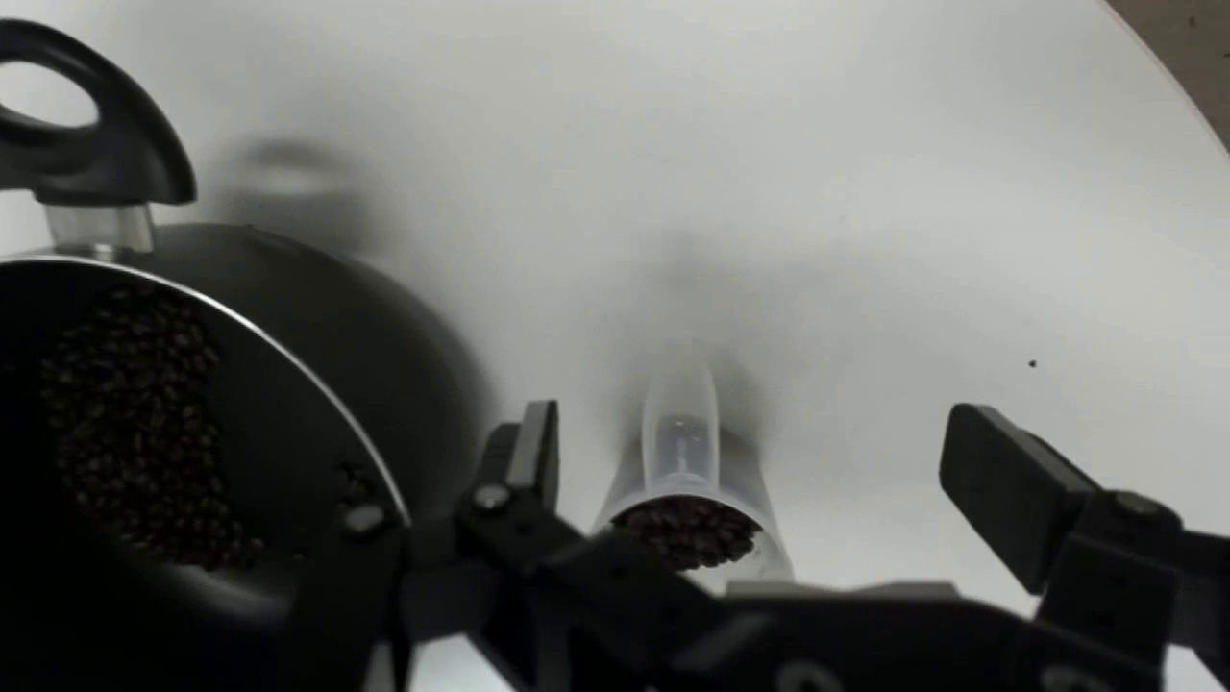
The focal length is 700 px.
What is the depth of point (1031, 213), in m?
0.294
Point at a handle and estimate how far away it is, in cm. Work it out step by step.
Location: (112, 161)
Edges: (98, 54), (98, 206)
Span in pixels = 206 - 54 = 152 px
True span ≈ 4.9 cm
Distance = focal length · true span / span in pixels = 700 · 4.9 / 152 = 22.6 cm
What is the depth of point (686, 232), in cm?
31.6
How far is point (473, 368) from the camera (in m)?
0.353
